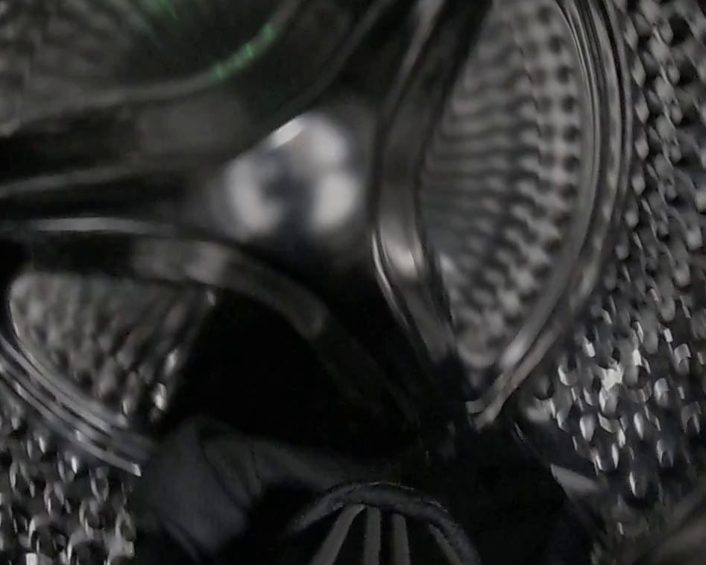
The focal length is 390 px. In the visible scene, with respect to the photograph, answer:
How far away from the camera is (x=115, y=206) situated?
198 millimetres

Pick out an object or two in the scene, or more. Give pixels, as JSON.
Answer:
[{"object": "drum", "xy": [705, 110]}]

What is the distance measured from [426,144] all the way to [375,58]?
0.182ft

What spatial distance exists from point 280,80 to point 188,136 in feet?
0.184

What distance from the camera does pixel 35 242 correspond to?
7.78 inches

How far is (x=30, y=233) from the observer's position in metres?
0.197

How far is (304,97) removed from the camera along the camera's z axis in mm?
192

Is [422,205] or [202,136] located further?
[422,205]

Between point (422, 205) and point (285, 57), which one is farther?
point (422, 205)

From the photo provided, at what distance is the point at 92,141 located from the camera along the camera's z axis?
0.184 metres

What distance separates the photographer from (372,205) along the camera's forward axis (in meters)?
0.211

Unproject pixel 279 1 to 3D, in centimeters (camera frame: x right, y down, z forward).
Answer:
(-4.0, -14.7, 17.5)

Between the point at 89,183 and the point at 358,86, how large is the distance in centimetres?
15.8

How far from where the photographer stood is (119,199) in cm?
19.7

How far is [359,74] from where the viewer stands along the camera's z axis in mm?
193

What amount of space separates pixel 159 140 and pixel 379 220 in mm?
127

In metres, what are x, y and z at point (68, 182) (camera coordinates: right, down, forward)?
(-0.162, -0.057, 0.189)
